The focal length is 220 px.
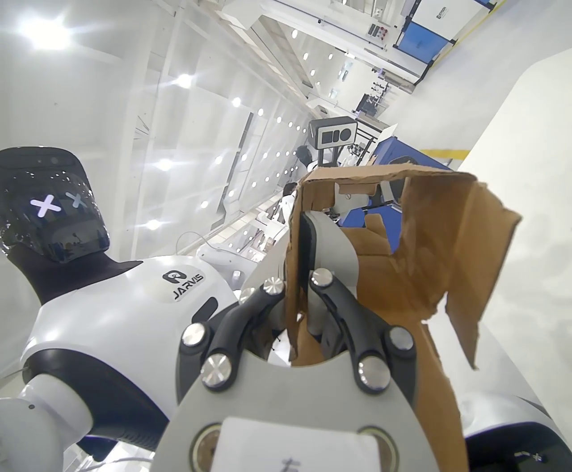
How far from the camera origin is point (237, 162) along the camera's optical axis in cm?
607.4

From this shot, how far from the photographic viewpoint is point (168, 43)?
3148 mm

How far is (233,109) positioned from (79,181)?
5439mm

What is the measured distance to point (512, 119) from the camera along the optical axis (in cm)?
53.0

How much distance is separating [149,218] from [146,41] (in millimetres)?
2954

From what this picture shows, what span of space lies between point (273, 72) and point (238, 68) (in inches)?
56.24

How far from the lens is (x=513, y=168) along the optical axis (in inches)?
17.95

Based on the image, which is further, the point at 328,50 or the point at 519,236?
the point at 328,50

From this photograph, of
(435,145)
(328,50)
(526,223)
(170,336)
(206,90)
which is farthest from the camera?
(328,50)

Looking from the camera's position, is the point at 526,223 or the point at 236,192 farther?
the point at 236,192

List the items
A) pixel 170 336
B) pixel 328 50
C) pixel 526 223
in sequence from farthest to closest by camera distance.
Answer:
1. pixel 328 50
2. pixel 526 223
3. pixel 170 336

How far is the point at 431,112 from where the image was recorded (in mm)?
3089

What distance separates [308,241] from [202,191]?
18.484 ft

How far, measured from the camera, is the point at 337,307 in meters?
0.075

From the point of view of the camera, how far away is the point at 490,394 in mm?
265

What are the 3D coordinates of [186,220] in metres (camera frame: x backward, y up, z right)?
(-5.079, 0.074, -2.623)

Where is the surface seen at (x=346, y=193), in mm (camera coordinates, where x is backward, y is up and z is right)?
(-274, 38, 68)

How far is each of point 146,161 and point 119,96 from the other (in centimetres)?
105.7

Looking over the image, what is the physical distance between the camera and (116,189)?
11.004 feet

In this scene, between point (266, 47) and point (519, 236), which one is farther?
point (266, 47)

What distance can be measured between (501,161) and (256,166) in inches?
261.21

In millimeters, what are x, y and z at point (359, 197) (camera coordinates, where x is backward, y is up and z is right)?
(-278, 33, 85)

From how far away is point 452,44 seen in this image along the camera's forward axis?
3625 mm
